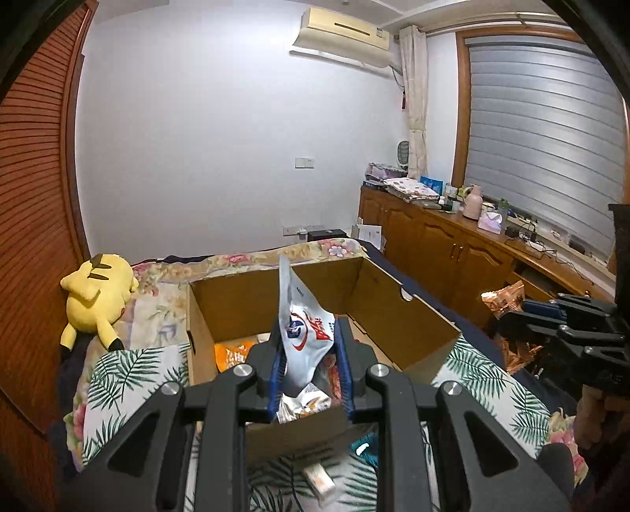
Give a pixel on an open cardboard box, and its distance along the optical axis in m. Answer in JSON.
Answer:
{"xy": [410, 315], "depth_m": 0.337}

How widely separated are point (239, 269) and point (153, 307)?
0.465 meters

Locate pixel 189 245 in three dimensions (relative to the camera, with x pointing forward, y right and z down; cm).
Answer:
(181.9, -103.0, -13.6)

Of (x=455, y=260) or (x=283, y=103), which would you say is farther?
(x=283, y=103)

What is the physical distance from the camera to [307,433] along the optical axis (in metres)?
0.190

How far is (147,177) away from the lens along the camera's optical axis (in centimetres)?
143.1

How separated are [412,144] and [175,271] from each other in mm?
2017

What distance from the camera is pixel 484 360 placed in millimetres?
350

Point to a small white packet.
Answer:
(319, 479)

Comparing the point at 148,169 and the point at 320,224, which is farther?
the point at 320,224

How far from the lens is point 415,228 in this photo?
168.9 centimetres

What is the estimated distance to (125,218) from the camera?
1473 mm

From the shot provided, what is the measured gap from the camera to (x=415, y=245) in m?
1.720

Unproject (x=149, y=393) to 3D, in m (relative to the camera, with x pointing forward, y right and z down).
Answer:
(0.258, -0.244, 0.195)

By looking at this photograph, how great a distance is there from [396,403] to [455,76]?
7.673ft

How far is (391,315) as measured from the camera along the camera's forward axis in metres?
0.373

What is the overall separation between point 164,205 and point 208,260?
2.752ft

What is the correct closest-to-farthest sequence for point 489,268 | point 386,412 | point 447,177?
point 386,412, point 489,268, point 447,177

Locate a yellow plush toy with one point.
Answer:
[99,292]

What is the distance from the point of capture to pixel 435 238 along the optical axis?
152.2cm
